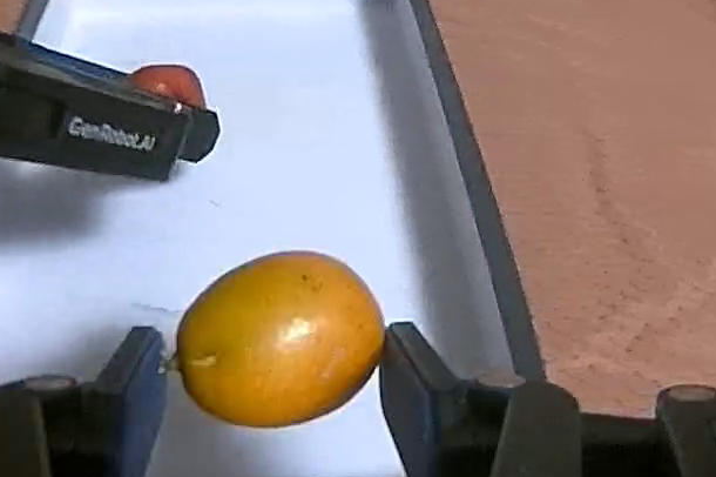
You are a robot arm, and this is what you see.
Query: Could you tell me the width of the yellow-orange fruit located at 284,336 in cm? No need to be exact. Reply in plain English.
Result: The width across the yellow-orange fruit located at 284,336 works out to 3 cm.
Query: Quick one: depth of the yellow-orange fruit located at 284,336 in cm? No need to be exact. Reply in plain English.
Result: In this image, the depth of the yellow-orange fruit located at 284,336 is roughly 14 cm.
